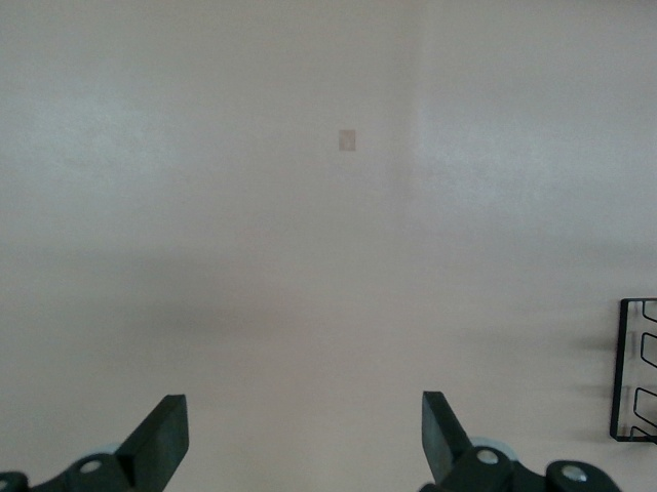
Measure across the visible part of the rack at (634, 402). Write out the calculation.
Real size ≈ 22.6 cm
Edges: (633, 298), (633, 441)
Apparent size = 441 − 298 = 143 px
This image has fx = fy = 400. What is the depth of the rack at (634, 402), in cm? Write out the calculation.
Distance from the camera = focal length × real size ÷ apparent size = 400 × 22.6 ÷ 143 = 63.2 cm
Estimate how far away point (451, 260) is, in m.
0.588
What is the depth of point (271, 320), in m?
0.595
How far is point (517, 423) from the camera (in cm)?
61.9
